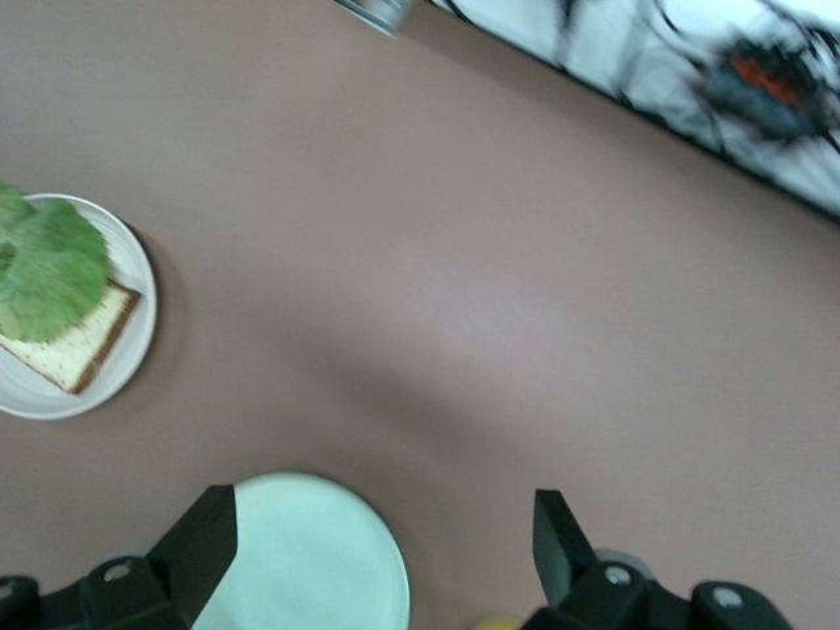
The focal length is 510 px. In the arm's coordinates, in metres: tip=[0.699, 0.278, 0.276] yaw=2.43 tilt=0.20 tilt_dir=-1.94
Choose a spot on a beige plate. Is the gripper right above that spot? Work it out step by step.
Beige plate: at (133, 282)
Going straight down, the gripper lands at: (430, 410)
Gap right in the picture ≈ -0.268 m
Gap up in the picture ≈ 0.115 m
Picture right, in the arm's axes = (cos(yaw), sin(yaw)) = (cos(2.43), sin(2.43)) = (-0.757, 0.653)
Picture up, in the arm's axes = (-sin(yaw), cos(yaw)) = (-0.653, -0.757)
Move = gap right × picture right + gap up × picture up = -0.268 × (-0.757, 0.653) + 0.115 × (-0.653, -0.757) = (0.128, -0.262) m
Target = tip + move = (0.699, 0.278) + (0.128, -0.262) = (0.827, 0.016) m
Distance to move = √(0.128² + (-0.262)²) = 0.292 m
Lined up (within 0.02 m)? 0.292 ≥ 0.02, so no
